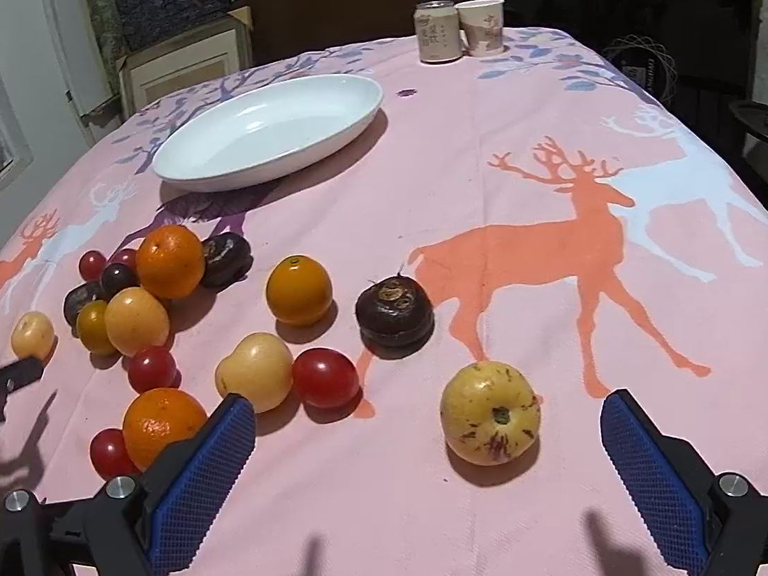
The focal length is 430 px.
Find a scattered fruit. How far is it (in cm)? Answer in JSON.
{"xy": [488, 405], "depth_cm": 14.9}
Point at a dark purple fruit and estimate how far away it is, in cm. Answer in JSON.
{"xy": [119, 276], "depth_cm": 22.7}
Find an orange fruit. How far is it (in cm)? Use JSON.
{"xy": [170, 257], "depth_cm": 22.3}
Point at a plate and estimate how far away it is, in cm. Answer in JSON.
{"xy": [262, 134], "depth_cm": 44.7}
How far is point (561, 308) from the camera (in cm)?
22.2
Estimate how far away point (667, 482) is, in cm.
6.9
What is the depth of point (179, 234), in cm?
23.2
